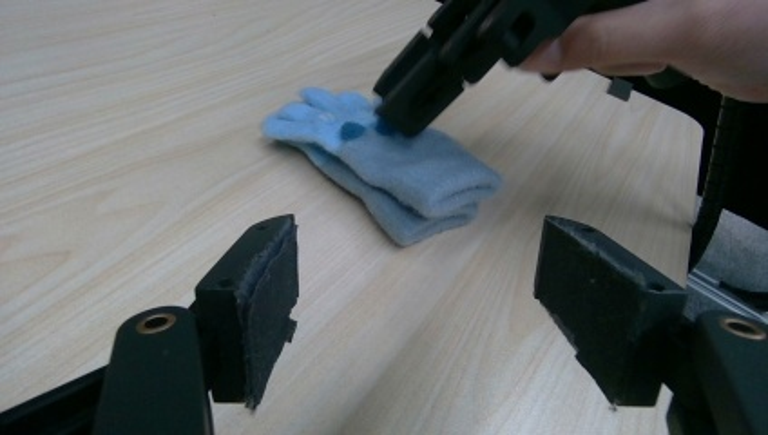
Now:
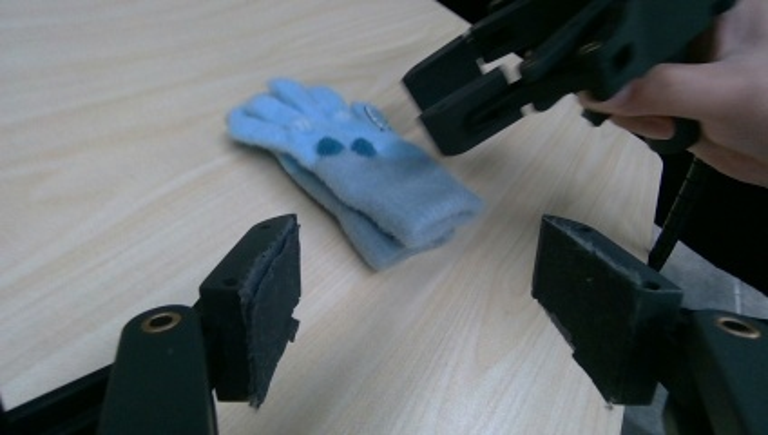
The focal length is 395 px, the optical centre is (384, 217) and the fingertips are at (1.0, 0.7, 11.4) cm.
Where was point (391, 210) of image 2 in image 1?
[409, 183]
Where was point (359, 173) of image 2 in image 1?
[379, 153]
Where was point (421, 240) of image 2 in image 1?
[438, 208]
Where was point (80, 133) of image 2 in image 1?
[133, 156]
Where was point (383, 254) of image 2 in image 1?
[406, 228]
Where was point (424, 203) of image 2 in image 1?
[440, 176]
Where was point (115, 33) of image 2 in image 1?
[158, 72]
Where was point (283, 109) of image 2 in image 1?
[311, 111]
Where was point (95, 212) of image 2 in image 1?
[149, 220]
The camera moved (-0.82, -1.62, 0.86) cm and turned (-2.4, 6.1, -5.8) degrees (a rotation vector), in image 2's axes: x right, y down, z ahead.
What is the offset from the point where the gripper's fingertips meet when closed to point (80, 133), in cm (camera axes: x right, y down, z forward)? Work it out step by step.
Match in image 1: (133, 156)
Lens distortion: small
Corrected for the turn = (133, 156) rotated by (2.4, -6.1, 5.8) degrees = (76, 104)
Parallax in y = 104 - 133 = -29 px
Pixels from centre = 104 - 217 = -113 px
Depth = (focal length * move down - pixels from centre * move ahead) / parallax = (395 * (-1.62) - (-113) * 0.86) / (-29) = (-639.9 - (-97.18)) / (-29) = -542.72 / (-29) = 18.7 cm
Right of the camera ~ -14.6 cm
Down from the camera ~ -4.1 cm
Offset = (right, down, depth) - fingertips = (-14.6, -4.1, 18.7) - (1.0, 0.7, 11.4) = (-15.6, -4.8, 7.3) cm
Would closing now pinch that exact spot? no
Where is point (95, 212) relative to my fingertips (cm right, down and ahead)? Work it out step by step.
Match in image 1: (149, 220)
Lens distortion: small
Corrected for the turn = (149, 220) rotated by (2.4, -6.1, 5.8) degrees = (89, 175)
Parallax in y = 175 - 212 = -37 px
Pixels from centre = 175 - 217 = -42 px
Depth = (focal length * move down - pixels from centre * move ahead) / parallax = (395 * (-1.62) - (-42) * 0.86) / (-37) = (-639.9 - (-36.12)) / (-37) = -603.78 / (-37) = 16.3 cm
Right of the camera ~ -12.1 cm
Down from the camera ~ -0.2 cm
Offset = (right, down, depth) - fingertips = (-12.1, -0.2, 16.3) - (1.0, 0.7, 11.4) = (-13.1, -0.9, 4.9) cm
Would closing now pinch that exact spot? no
